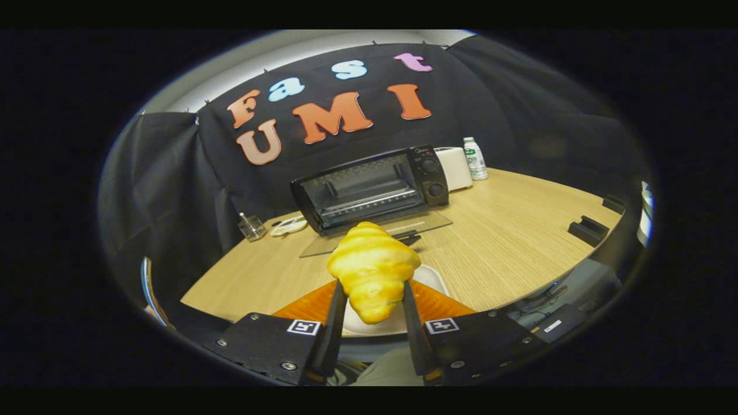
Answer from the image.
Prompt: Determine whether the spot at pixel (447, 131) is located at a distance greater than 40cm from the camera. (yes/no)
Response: yes

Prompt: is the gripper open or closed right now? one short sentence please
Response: it's closed around something it's holding.

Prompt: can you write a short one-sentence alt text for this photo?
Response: a gripper holds a yellow croissant in front of a toaster oven on a wooden table.

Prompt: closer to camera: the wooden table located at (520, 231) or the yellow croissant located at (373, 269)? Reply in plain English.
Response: The yellow croissant is closer.

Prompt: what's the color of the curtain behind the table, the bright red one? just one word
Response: black

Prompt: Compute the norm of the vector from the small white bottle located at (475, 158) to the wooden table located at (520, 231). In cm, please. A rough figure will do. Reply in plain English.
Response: I'd say 40cm.

